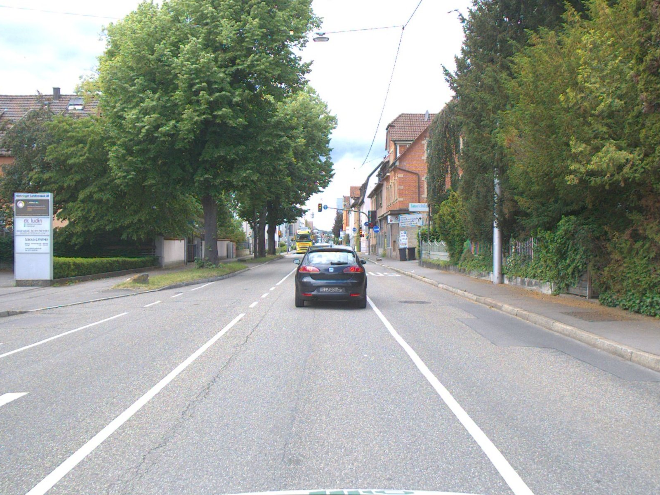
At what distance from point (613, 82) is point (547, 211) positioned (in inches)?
252

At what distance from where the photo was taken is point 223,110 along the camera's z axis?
29.6 meters

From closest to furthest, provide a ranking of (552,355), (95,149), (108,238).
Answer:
(552,355), (95,149), (108,238)

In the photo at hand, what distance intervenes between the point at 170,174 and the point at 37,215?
9926 mm

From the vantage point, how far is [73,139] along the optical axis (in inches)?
1431

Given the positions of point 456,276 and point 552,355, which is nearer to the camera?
point 552,355

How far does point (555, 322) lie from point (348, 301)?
15.4 ft

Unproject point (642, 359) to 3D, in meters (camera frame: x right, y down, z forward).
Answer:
(4.22, 1.45, 9.04)

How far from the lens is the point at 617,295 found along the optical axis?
46.2 ft

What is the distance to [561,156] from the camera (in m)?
12.0

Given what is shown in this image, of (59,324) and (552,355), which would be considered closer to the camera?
(552,355)

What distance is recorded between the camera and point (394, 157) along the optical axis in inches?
2306

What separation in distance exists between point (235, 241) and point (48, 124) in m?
32.3

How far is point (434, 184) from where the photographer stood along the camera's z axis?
44713 millimetres

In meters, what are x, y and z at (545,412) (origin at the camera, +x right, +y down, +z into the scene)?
(2.01, 1.46, 6.22)

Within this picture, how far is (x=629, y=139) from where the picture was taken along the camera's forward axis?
1150cm

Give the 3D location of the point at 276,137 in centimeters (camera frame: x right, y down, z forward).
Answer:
(-268, -524, 3338)

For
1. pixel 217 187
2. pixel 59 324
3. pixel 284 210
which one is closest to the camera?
pixel 59 324

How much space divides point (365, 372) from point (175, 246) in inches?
1438

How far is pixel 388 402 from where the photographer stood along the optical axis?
6494mm

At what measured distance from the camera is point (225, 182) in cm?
3454

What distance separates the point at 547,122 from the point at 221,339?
6.79m

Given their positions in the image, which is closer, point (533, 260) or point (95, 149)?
point (533, 260)
